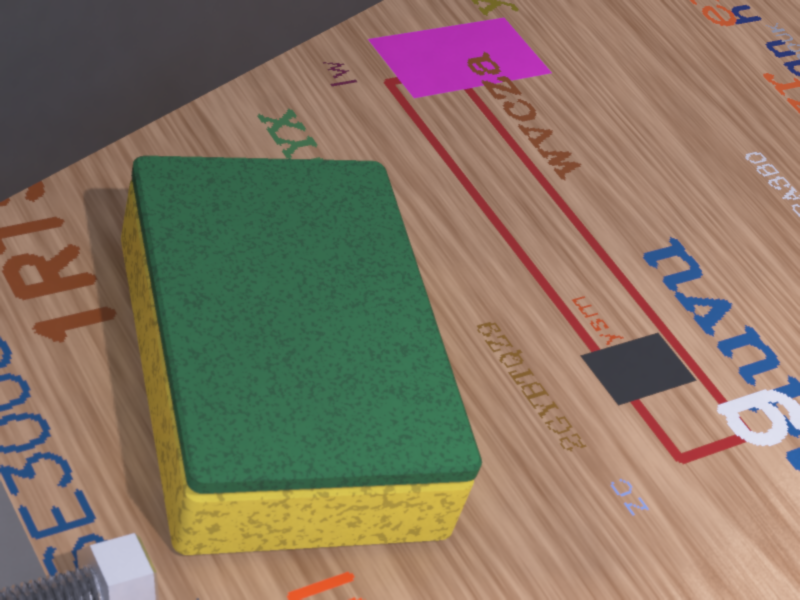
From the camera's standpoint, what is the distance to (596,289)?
46.7 centimetres

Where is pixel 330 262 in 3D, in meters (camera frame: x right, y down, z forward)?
(-0.017, -0.009, 0.404)

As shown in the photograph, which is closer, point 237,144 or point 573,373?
point 573,373

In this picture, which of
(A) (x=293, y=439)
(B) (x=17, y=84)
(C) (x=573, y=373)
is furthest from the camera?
(C) (x=573, y=373)

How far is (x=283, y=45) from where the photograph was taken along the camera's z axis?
1.660 ft

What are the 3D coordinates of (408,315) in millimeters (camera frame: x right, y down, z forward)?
(2, 4, 398)

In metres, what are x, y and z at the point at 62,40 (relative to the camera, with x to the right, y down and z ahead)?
(-0.086, -0.066, 0.412)

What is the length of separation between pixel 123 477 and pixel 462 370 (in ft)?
0.32

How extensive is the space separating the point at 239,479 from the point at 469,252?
0.448 ft

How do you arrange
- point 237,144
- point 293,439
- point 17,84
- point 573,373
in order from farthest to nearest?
point 237,144
point 573,373
point 17,84
point 293,439

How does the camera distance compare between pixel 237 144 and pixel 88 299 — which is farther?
pixel 237 144

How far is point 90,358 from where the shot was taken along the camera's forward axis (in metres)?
0.40

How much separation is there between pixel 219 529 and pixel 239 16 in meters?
0.17

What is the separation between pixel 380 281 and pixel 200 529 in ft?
0.27

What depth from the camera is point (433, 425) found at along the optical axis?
37.5cm

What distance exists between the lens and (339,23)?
0.53 meters

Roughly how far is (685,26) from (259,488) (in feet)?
0.96

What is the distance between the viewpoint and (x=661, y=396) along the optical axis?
0.44m

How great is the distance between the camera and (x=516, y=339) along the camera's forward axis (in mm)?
445

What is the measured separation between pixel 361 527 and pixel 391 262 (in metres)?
0.07

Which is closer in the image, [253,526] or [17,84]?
[253,526]

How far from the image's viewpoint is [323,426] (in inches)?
14.44

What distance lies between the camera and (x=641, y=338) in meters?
0.46
